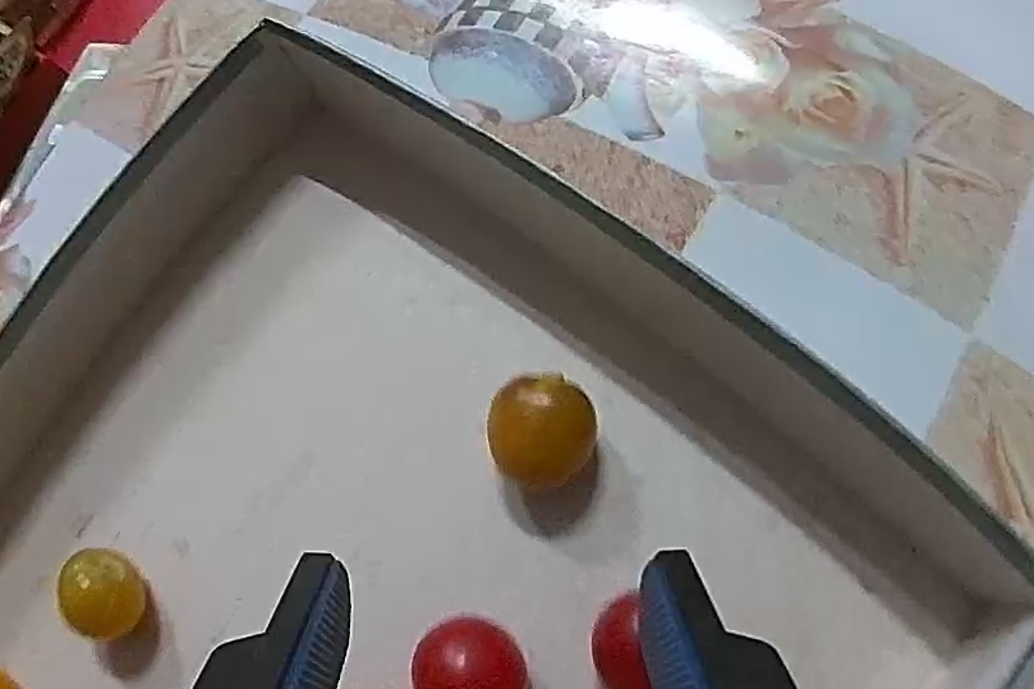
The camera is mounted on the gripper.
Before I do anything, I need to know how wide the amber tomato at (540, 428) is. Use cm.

about 2.1 centimeters

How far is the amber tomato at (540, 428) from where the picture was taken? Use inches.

about 5.7 inches

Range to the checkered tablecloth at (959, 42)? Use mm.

about 163 millimeters

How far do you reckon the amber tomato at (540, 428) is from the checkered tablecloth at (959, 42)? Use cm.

about 14.8 centimeters

